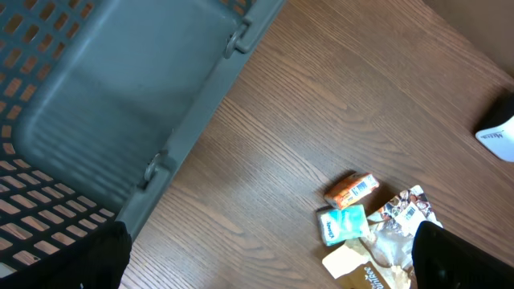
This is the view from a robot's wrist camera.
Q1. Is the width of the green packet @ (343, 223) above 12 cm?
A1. no

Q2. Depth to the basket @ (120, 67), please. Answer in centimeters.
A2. ~41 cm

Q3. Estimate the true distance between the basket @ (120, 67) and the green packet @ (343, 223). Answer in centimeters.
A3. ~43 cm

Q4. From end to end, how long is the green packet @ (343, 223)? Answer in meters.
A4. ~0.08 m

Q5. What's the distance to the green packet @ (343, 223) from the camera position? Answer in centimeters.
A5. ~42 cm

